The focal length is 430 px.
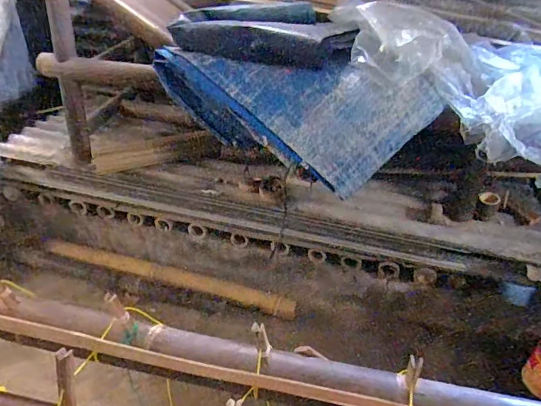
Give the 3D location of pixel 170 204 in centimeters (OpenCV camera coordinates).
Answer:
(-37.5, 0.6, 166.0)

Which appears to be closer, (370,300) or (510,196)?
(510,196)

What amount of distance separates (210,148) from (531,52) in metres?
1.078

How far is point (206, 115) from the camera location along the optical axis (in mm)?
1364

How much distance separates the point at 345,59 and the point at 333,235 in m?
0.593

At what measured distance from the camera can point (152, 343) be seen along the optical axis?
580mm

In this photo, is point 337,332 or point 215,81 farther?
point 337,332

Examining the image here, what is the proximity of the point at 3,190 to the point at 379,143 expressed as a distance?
4.870 ft

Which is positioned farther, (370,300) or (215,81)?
(370,300)

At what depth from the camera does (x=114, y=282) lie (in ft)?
5.773

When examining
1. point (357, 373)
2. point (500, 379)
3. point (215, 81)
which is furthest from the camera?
point (500, 379)

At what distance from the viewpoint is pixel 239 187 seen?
1500 mm

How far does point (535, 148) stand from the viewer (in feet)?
3.706

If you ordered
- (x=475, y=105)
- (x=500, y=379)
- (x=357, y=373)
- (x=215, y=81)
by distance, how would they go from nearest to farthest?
(x=357, y=373) < (x=475, y=105) < (x=215, y=81) < (x=500, y=379)

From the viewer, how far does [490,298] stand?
1.420m

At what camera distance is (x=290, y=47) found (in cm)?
117.5

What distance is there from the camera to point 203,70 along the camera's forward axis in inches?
50.45

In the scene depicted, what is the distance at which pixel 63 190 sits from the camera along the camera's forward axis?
173.4 cm

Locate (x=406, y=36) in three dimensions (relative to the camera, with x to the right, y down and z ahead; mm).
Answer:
(362, -444, 1145)

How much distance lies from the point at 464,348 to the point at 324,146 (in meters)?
0.932

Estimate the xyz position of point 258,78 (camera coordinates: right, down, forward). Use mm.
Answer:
(-33, -351, 1226)

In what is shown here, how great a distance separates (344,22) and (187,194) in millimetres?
810

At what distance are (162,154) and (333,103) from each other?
0.704m
